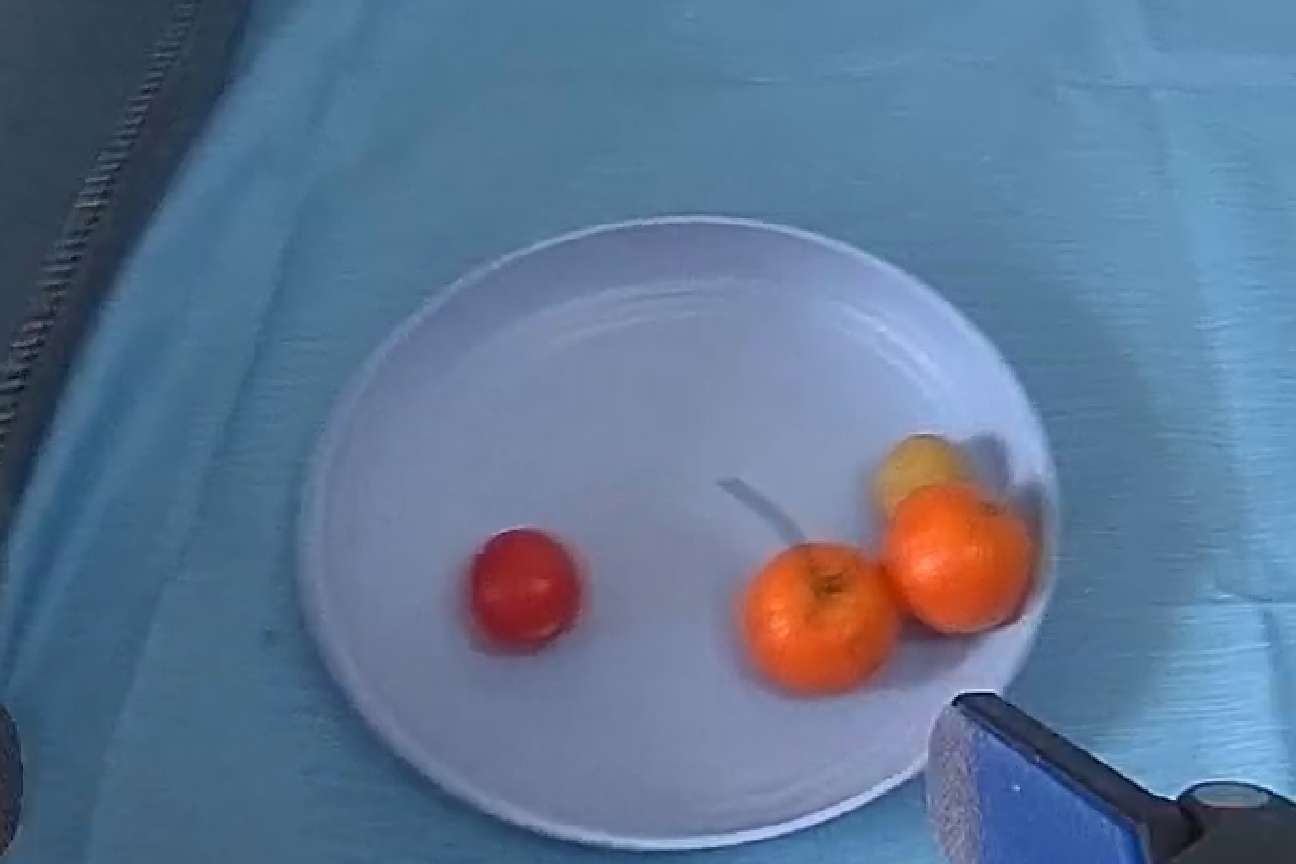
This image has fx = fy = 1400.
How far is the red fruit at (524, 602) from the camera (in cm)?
36.2
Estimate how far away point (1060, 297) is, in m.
0.409
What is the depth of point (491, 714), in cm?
34.5
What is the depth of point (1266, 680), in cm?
31.5
